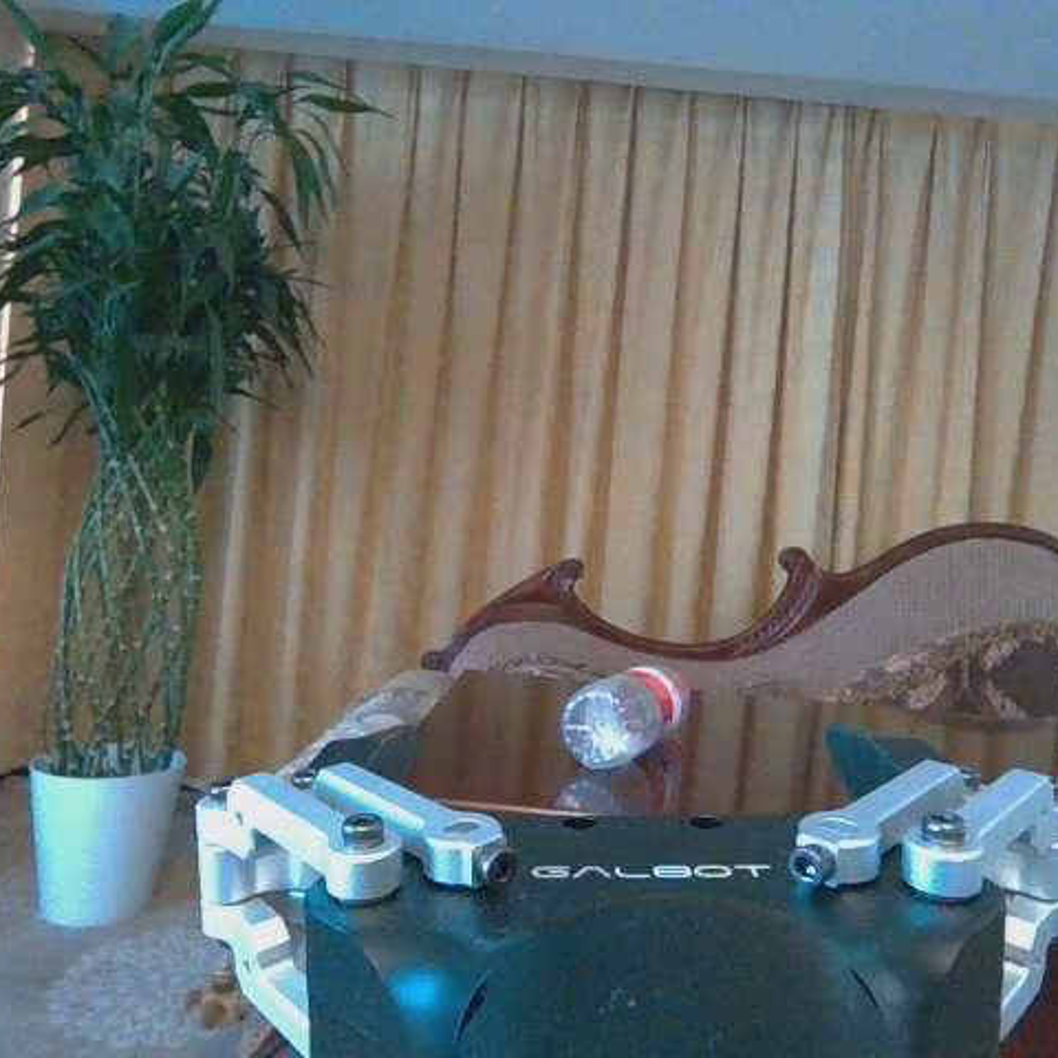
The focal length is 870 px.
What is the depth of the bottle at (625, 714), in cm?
67.7
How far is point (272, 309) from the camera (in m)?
2.035
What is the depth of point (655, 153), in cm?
266.3
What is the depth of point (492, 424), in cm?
267.5
